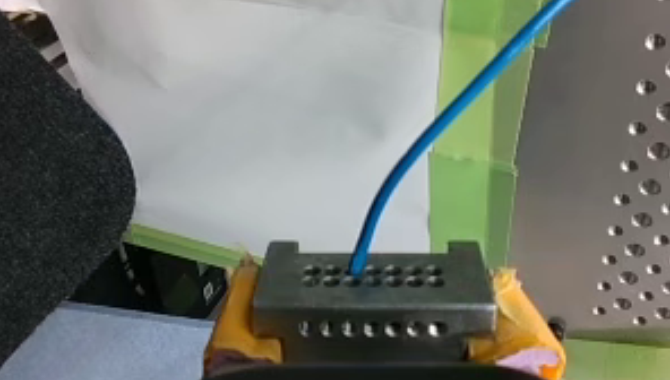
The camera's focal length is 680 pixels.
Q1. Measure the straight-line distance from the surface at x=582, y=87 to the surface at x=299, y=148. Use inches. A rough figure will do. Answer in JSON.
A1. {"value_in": 6}

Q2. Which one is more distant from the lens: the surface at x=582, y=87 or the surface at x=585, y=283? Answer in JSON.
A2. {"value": "surface at x=585, y=283"}

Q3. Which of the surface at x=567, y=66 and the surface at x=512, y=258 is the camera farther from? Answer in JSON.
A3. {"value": "surface at x=512, y=258"}

